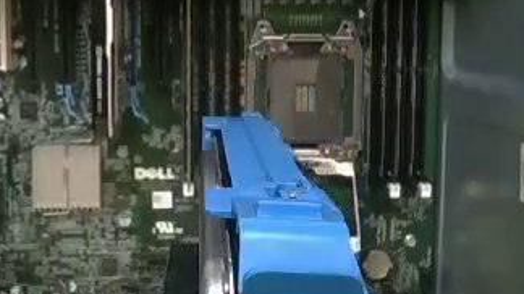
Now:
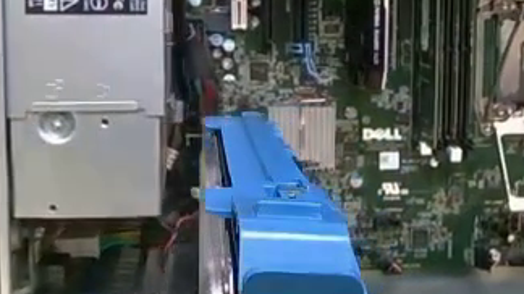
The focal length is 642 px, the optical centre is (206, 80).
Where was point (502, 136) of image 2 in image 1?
hidden
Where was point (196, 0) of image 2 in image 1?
out of view
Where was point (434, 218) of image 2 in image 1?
hidden
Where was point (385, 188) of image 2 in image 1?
[159, 227]
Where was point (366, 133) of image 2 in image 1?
[138, 172]
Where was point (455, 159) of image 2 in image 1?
hidden
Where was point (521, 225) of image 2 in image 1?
hidden
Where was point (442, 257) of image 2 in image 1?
out of view
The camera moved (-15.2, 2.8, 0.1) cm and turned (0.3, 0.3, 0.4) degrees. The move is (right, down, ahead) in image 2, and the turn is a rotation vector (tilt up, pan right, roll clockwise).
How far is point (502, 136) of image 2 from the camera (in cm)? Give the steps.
Same point in image 1: hidden, so can't triangulate
Depth ~ 42.0 cm
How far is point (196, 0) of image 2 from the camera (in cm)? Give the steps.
Same point in image 1: out of view, so can't triangulate
Depth ~ 40.2 cm
